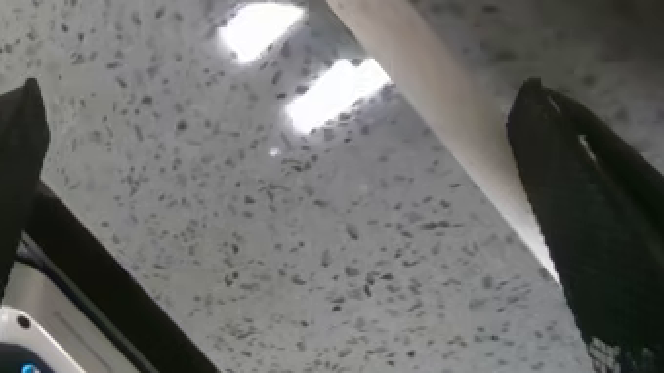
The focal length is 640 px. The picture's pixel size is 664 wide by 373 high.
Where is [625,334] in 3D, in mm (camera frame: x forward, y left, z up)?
(100, -41, -21)

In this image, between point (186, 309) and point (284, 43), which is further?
point (186, 309)

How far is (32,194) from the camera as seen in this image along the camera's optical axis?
110 millimetres

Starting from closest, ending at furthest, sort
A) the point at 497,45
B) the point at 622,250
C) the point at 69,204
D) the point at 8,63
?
the point at 622,250, the point at 497,45, the point at 8,63, the point at 69,204

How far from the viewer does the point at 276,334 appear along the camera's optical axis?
0.213m

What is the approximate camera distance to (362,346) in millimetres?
207

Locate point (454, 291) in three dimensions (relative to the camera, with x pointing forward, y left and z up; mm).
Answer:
(189, -33, -29)

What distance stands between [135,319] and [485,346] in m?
0.184

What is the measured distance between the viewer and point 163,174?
189mm

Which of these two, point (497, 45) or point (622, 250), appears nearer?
point (622, 250)

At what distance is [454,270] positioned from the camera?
185 millimetres

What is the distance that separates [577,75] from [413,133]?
0.039 m

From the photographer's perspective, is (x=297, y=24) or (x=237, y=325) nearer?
(x=297, y=24)

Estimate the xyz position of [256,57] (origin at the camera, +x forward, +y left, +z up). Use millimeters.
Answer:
(163, 20, 34)

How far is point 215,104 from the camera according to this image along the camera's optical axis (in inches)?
6.79

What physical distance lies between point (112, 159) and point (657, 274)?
14.9 cm

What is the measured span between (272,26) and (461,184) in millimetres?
63

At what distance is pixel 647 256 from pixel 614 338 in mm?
17

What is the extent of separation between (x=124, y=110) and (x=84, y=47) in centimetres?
2.1

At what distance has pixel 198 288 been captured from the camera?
21.0cm

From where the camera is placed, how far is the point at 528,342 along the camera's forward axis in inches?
7.57

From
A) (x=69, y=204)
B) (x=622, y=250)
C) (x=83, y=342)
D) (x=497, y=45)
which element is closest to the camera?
(x=622, y=250)

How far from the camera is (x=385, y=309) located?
7.77 inches
